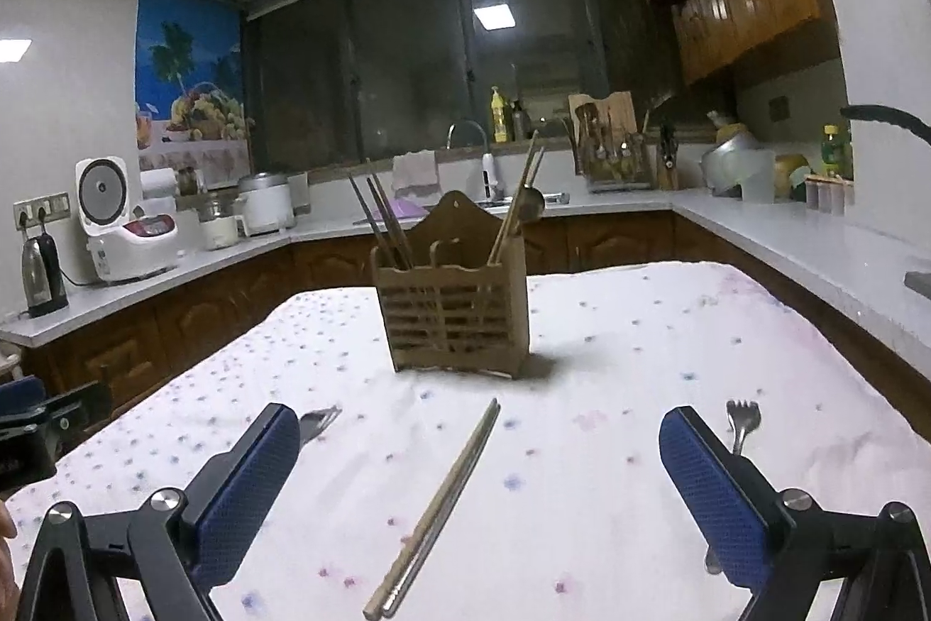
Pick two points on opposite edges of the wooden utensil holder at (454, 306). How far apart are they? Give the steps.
Real span ≈ 18.8 cm
Edge pixels: (445, 195), (455, 369)
Apparent span = √((455 − 445)² + (369 − 195)²) = 174 px
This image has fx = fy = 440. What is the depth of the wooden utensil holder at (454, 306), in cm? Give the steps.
Distance from the camera = focal length × real span / apparent span = 440 × 18.8 / 174 = 47.5 cm
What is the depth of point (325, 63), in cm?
217.9
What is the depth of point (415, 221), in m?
1.511
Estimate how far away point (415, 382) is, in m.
0.442
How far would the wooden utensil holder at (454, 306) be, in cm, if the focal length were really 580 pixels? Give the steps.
Distance from the camera = focal length × real span / apparent span = 580 × 18.8 / 174 = 62.7 cm
